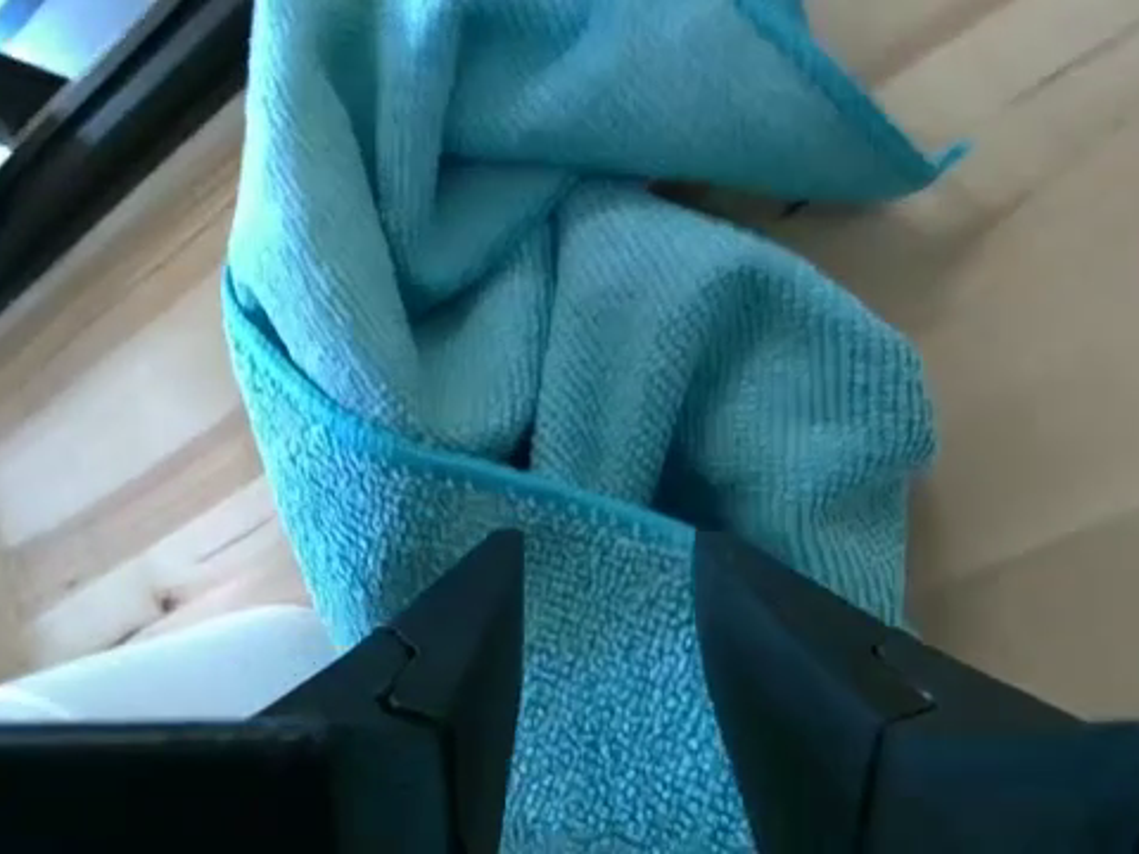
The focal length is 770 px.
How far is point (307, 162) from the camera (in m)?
0.13
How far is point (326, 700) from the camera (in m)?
0.06
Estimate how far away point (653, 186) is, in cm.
14.9
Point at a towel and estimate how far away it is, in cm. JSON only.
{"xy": [546, 359], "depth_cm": 12.8}
